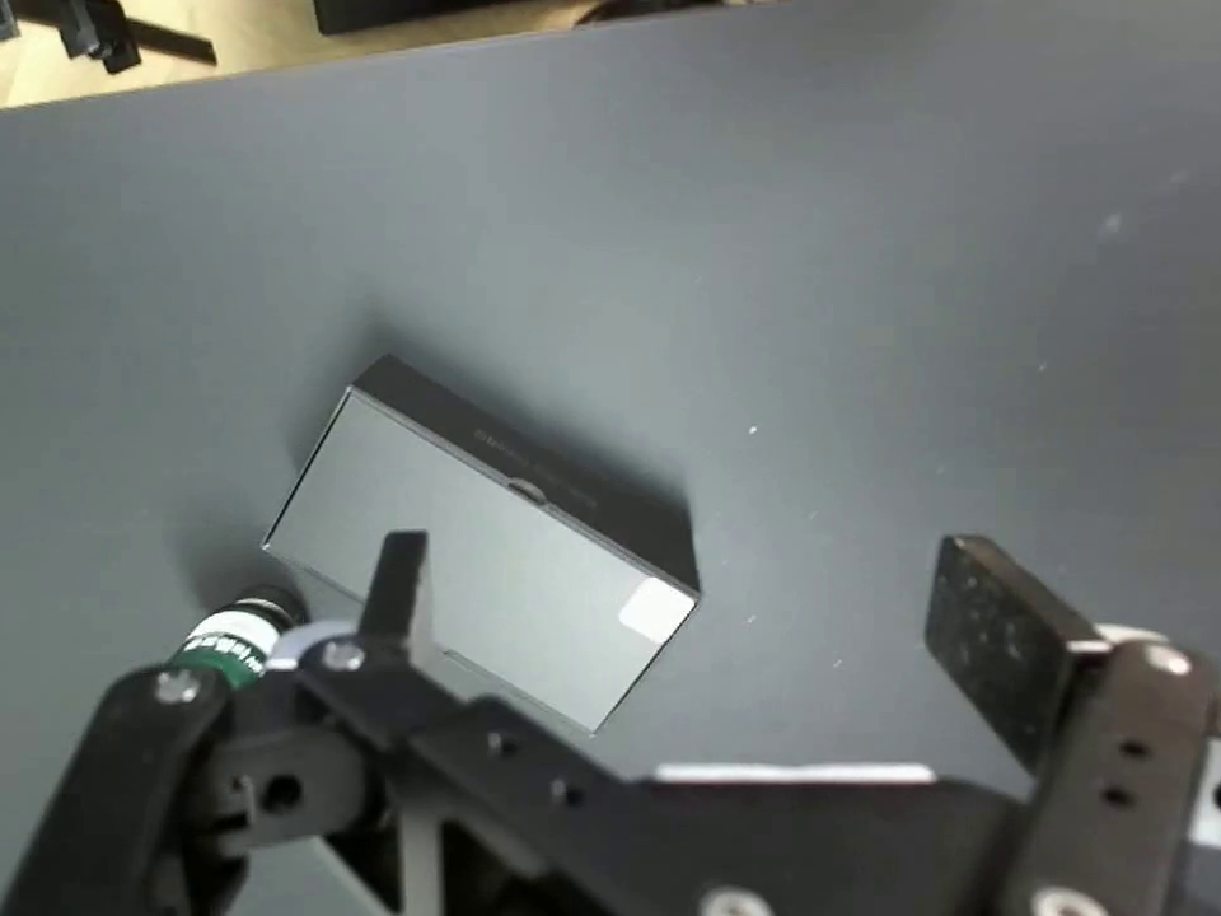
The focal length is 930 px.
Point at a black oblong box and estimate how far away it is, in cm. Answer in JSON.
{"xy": [471, 534], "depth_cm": 45.6}
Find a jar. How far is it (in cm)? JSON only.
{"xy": [224, 643], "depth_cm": 49.9}
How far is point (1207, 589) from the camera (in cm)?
50.7
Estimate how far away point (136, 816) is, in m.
0.087
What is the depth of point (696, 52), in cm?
44.9
